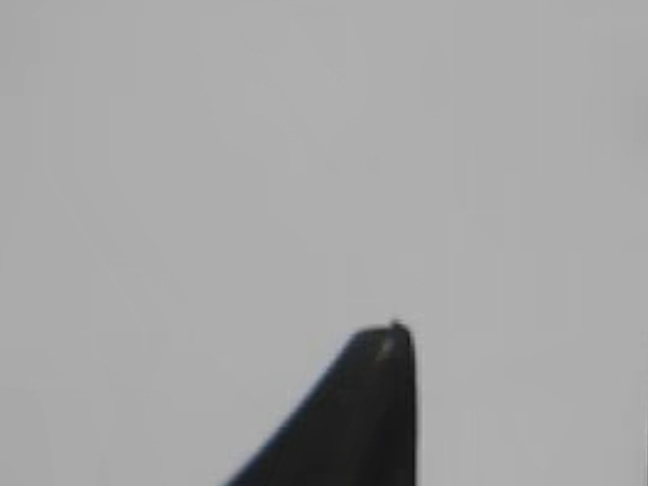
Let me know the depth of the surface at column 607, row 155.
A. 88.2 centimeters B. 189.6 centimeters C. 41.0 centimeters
C

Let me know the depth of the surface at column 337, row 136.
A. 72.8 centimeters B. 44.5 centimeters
B

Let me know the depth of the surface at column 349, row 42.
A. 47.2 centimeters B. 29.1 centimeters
A

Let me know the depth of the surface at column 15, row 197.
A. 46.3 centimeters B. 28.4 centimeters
A

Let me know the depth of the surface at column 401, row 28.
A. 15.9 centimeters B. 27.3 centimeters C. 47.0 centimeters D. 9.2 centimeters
C

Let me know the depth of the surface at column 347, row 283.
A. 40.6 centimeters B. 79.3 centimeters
A

